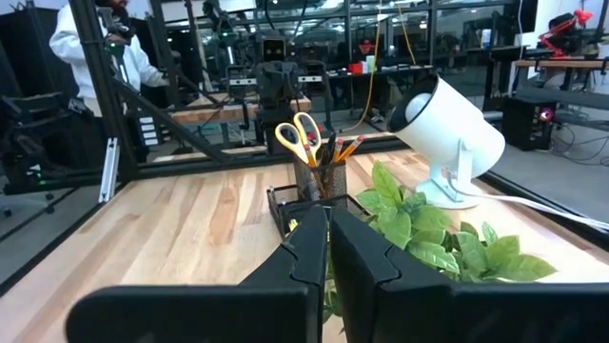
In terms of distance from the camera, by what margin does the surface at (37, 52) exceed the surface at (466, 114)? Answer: Looks like 5.5 ft.
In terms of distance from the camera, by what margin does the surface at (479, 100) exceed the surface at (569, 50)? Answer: Looks like 3.2 ft.
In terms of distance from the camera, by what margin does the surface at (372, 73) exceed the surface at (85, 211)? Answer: Looks like 10.5 ft.
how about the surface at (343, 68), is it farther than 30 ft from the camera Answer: no
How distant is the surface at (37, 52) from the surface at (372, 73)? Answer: Just about 10.5 ft.
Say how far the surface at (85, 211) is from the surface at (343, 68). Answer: Just about 12.5 ft.
